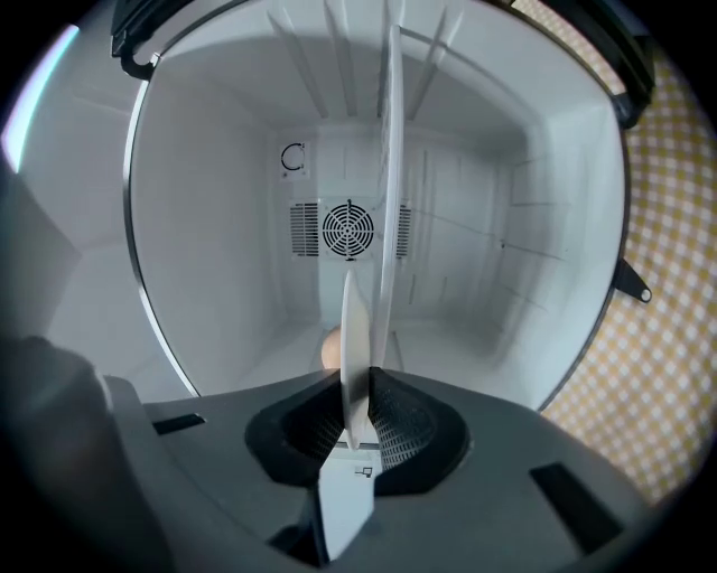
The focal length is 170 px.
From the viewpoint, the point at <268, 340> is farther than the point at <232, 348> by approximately 2.8 in.
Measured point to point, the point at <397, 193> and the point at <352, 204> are 6.7 in apart.
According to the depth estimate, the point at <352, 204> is 9.7 in from the camera.
